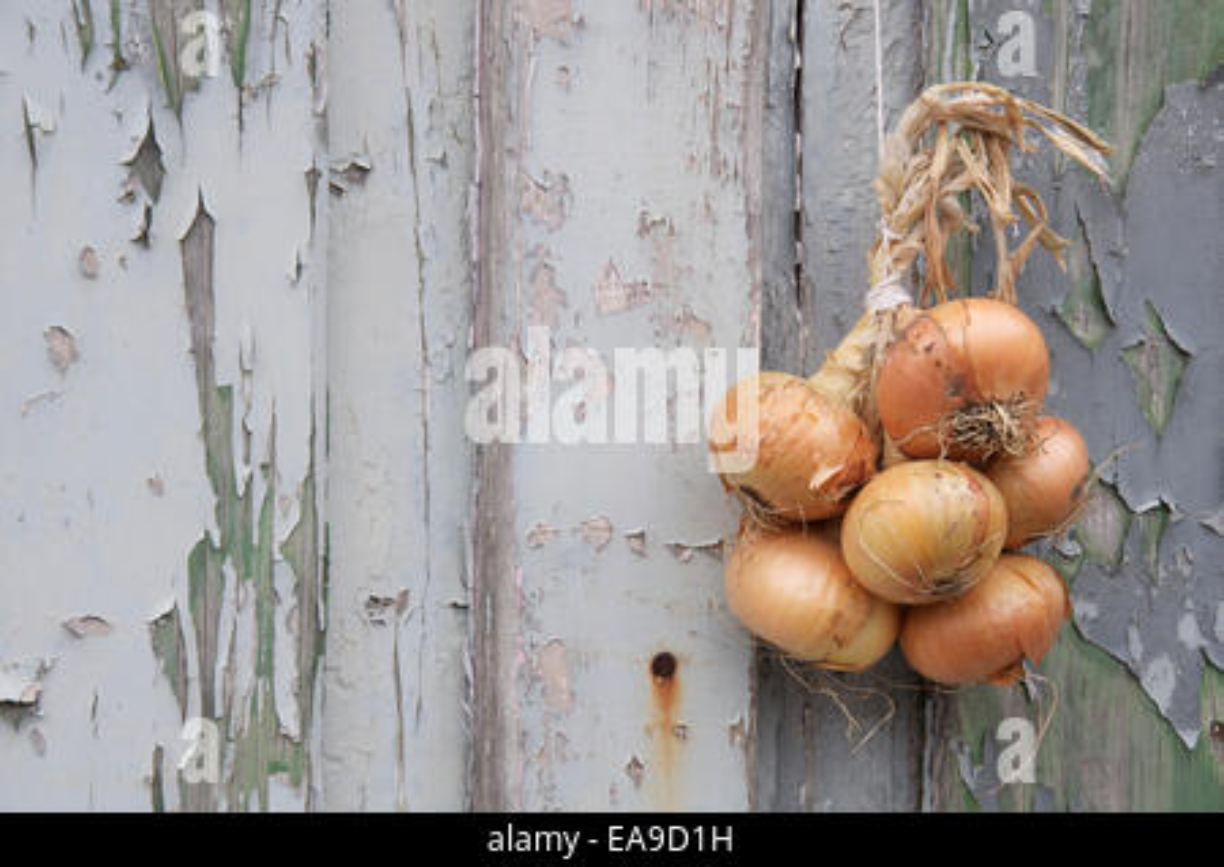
The bunch of onions at 918,430 is how far from the camera, in mm?
Around 735 mm
Give me the depth of the onion at 988,626. (in mm)
Around 746 mm
how far apart the onion at 988,626 and the bunch of onions at 918,430
(in mm)
Around 95 mm
The spot at pixel 1034,602 is how far from the camera, in mm?
Around 748 mm
